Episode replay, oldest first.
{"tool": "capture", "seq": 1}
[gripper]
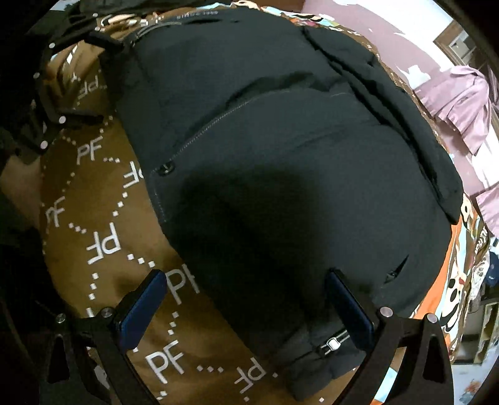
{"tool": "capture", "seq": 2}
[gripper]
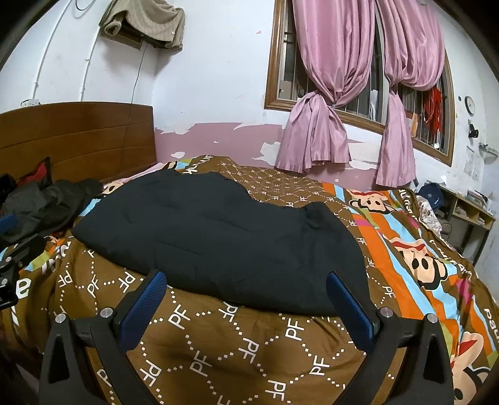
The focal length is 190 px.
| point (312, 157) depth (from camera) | 112.1 cm |
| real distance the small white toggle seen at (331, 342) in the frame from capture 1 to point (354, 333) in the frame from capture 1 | 7.9 cm |
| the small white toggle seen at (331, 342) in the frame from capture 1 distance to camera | 12.3 cm |
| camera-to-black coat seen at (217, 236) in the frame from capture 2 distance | 26.4 cm |
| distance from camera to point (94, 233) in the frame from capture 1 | 11.8 cm |
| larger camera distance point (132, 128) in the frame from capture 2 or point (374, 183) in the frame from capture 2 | point (374, 183) in the frame from capture 2 |
